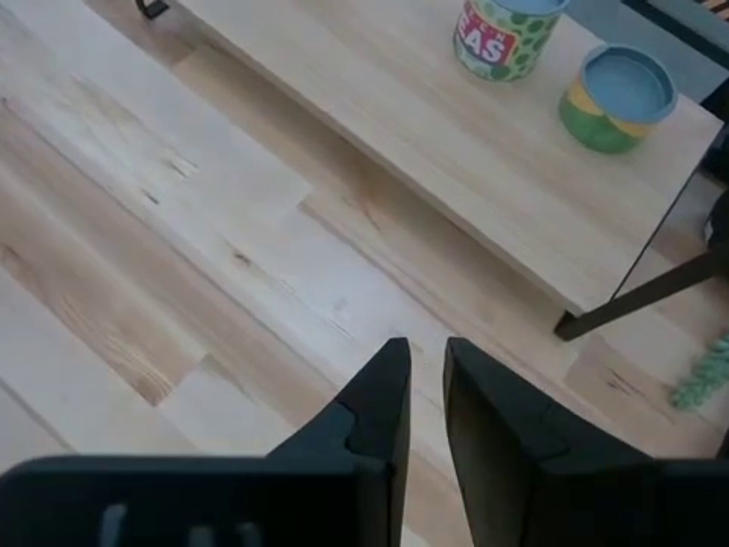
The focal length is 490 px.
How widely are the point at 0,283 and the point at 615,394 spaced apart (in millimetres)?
415

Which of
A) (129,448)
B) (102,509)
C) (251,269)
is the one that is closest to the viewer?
(102,509)

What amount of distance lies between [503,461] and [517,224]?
280 millimetres

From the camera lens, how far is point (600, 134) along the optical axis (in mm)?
338

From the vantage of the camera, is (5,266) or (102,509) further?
(5,266)

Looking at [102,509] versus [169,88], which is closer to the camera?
[102,509]

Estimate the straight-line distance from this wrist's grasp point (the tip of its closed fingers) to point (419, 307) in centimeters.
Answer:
24.0

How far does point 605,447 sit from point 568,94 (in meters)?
0.34

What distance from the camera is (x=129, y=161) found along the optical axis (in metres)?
0.36

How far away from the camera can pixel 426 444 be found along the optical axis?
0.32m

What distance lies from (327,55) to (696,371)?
1.152 feet

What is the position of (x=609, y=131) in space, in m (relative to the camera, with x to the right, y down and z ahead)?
(0.167, -0.097, 0.332)

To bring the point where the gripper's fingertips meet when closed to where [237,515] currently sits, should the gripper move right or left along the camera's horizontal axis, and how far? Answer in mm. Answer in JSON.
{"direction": "left", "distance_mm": 23}

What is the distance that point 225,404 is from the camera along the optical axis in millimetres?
309

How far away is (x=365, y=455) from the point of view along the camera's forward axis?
0.06 meters

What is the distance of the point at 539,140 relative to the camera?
35.3 centimetres

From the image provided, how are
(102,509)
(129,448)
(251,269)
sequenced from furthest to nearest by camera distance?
(251,269), (129,448), (102,509)

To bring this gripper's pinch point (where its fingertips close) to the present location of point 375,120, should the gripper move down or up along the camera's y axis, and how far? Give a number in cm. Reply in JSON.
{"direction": "up", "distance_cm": 12.3}

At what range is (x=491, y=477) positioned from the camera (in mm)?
74

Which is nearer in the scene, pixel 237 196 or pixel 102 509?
pixel 102 509

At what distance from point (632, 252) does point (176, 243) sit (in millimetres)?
311

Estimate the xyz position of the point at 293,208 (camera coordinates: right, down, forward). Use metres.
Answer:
(-0.050, -0.046, 0.360)

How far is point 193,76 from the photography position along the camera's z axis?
386 mm

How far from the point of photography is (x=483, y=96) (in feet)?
1.18

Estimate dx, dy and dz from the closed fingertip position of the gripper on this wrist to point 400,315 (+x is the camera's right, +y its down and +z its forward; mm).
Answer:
(11, 10, 235)

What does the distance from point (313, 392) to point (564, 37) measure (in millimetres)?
333

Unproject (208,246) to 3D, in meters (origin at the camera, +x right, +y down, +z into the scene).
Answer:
(-0.106, -0.018, 0.342)
